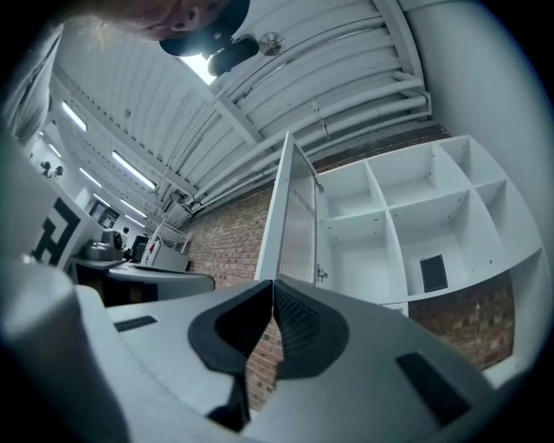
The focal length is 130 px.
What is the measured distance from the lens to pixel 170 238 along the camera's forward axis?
2.529 metres

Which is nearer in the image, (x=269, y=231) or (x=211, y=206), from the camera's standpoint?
(x=269, y=231)

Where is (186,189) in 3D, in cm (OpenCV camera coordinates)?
(-189.9, -62.1, 239.4)

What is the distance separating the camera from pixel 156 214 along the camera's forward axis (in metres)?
3.740

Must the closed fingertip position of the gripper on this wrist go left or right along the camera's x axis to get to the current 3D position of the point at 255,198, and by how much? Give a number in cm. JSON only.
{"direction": "left", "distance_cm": 25.8}

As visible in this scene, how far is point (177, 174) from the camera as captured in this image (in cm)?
222.8

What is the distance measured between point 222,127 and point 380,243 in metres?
1.969

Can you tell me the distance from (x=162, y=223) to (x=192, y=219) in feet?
3.559

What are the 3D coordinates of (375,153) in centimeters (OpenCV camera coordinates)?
(82.4, -54.7, 88.0)

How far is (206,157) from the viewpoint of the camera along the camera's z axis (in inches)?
72.23

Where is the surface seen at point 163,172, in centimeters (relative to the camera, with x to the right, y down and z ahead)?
(-222.9, -90.1, 200.4)

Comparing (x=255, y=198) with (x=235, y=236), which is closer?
(x=235, y=236)

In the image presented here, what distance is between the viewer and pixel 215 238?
169.3cm

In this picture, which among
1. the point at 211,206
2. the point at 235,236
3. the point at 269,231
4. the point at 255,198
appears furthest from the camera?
the point at 211,206

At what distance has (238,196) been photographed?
1957mm

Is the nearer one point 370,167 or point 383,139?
point 370,167

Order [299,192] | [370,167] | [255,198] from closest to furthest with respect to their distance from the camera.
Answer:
[299,192] < [370,167] < [255,198]

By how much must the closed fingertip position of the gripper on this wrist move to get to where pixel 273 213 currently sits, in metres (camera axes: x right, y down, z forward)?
(0.000, -0.065, 0.190)

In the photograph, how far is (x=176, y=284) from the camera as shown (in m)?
0.096

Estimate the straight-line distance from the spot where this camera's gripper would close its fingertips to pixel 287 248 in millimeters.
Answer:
204

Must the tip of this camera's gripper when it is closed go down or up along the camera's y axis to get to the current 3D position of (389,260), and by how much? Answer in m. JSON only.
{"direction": "down", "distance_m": 0.125}

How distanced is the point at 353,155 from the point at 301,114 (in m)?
0.722

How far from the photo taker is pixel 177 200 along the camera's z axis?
263.5cm

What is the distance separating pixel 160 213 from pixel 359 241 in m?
5.217

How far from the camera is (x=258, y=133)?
55.49 inches

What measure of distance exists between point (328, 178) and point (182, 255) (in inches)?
83.96

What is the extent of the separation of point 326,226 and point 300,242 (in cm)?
23.5
